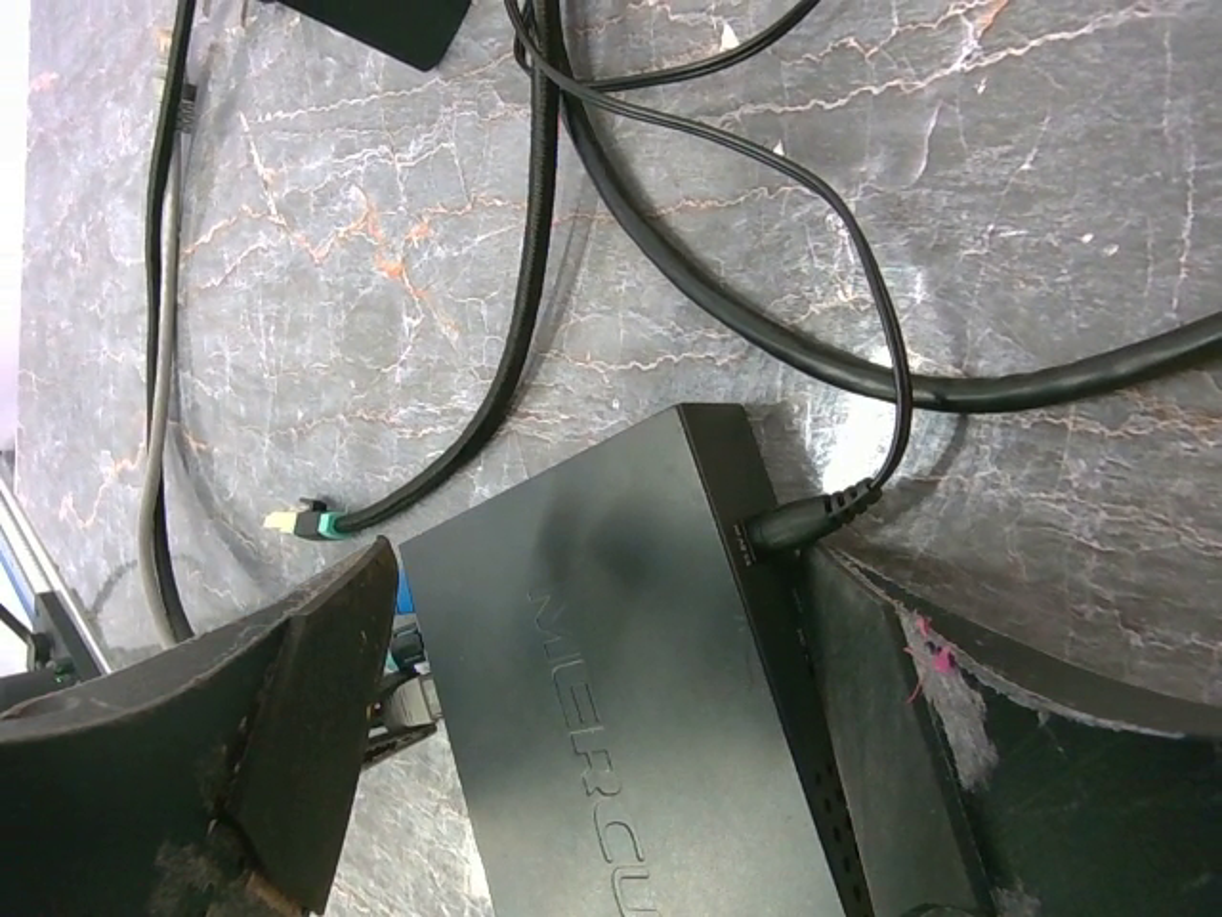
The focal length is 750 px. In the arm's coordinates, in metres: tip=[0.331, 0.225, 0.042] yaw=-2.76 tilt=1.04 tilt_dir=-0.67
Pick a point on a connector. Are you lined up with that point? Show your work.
Connector: at (312, 524)
Spot straight below the gripper: (612, 561)
Gap right in the picture ≈ -0.151 m
Gap up in the picture ≈ -0.004 m
Picture right, in the arm's axes = (cos(yaw), sin(yaw)) = (cos(-2.76), sin(-2.76)) = (-0.928, -0.372)
Picture up, in the arm's axes = (-sin(yaw), cos(yaw)) = (0.372, -0.928)
Move = gap right × picture right + gap up × picture up = -0.151 × (-0.928, -0.372) + (-0.004) × (0.372, -0.928) = (0.139, 0.060) m
Target = tip + move = (0.331, 0.225) + (0.139, 0.060) = (0.470, 0.285) m
Length of the move = √(0.139² + 0.060²) = 0.151 m
Lined up (within 0.02 m)? 0.151 ≥ 0.02, so no
